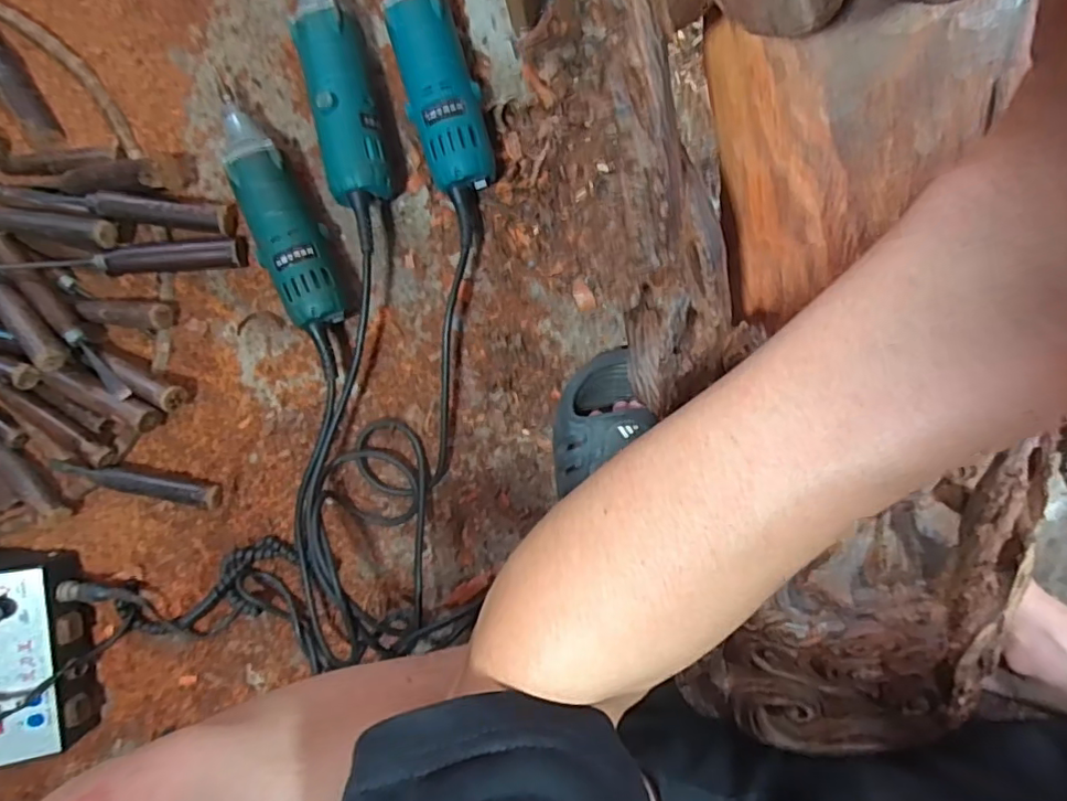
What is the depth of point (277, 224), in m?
0.49
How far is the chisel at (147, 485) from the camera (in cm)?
55.6
